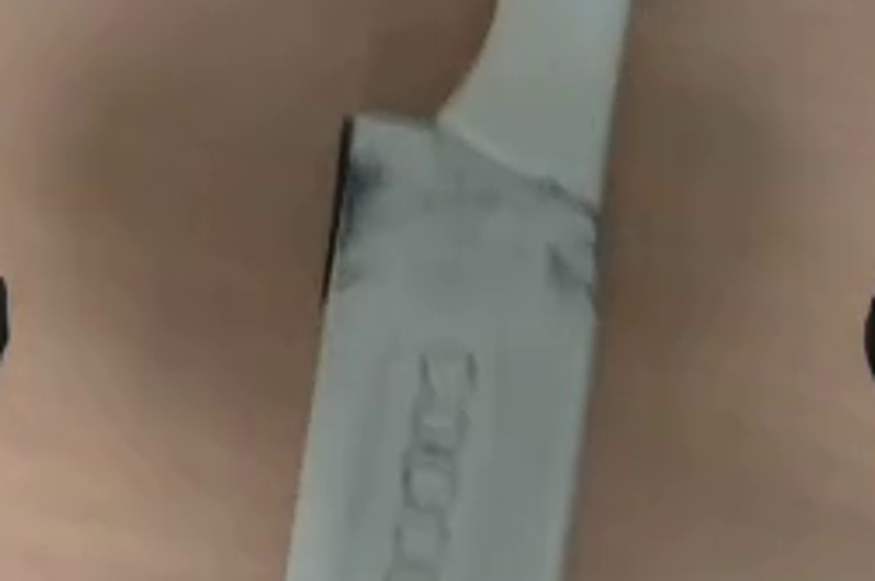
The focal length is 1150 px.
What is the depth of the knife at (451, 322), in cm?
18.5
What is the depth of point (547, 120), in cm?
18.8
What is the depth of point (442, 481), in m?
0.182
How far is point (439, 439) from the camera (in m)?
0.183
